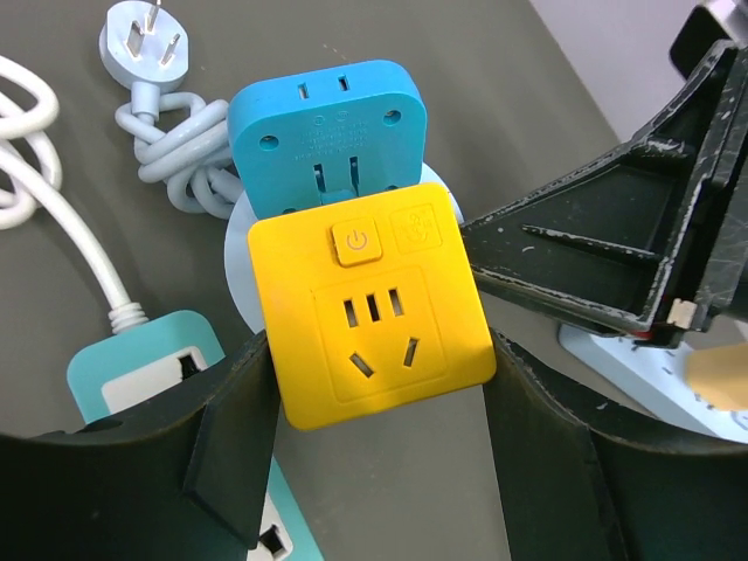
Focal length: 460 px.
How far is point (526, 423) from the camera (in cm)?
9.8
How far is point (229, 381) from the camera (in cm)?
9.8
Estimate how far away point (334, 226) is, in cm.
12.6
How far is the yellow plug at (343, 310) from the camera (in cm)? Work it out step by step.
True size ≈ 5.8 cm
Edge pixels: (266, 330), (472, 278)
Size in the image = √((472 - 266)² + (330 - 278)²) = 212 px
Distance = focal length × true size / size in the image = 460 × 5.8 / 212 = 12.6 cm
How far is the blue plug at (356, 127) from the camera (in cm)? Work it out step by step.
True size ≈ 6.2 cm
Edge pixels: (232, 156), (426, 112)
Size in the image = √((426 - 232)² + (156 - 112)²) = 199 px
Distance = focal length × true size / size in the image = 460 × 6.2 / 199 = 14.3 cm
